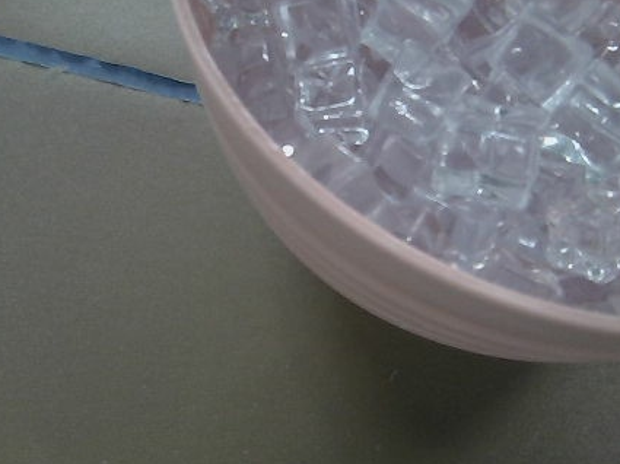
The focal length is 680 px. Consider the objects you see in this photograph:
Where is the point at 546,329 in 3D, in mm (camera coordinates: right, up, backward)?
(48, -20, -139)

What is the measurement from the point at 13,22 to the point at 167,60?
0.202ft

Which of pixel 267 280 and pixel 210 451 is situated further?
pixel 267 280

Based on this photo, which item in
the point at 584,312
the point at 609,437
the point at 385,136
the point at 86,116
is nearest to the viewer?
the point at 584,312

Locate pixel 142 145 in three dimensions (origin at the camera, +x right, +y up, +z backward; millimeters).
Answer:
(-61, 32, -246)

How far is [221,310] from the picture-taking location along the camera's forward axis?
221mm

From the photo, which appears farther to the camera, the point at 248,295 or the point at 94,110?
the point at 94,110

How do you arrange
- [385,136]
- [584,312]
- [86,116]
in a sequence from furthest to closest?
[86,116], [385,136], [584,312]

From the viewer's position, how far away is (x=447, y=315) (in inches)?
5.70

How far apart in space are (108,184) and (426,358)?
12.4 cm

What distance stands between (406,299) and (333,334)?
0.257 ft

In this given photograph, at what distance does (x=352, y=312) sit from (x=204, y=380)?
5.4 centimetres

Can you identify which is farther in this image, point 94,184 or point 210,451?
point 94,184

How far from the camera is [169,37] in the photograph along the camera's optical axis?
272mm

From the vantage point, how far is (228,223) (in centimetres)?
23.6

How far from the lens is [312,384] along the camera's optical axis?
0.213m

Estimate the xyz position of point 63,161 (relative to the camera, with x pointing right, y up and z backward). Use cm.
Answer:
(-8.7, 2.5, -23.8)

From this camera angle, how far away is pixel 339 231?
0.142 meters

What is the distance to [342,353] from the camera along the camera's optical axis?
0.220 meters

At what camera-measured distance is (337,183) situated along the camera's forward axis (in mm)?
182

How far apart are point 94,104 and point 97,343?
0.307 ft

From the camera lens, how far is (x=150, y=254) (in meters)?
0.226

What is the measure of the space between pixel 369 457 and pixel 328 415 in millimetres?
17
